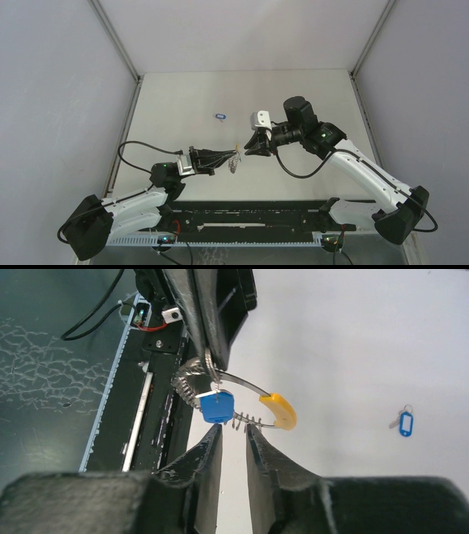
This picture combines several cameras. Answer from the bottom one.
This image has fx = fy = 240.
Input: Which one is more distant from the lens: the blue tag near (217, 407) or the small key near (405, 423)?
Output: The small key.
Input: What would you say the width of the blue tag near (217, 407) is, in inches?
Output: 0.9 in.
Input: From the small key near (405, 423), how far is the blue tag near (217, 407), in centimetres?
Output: 43.7 cm.
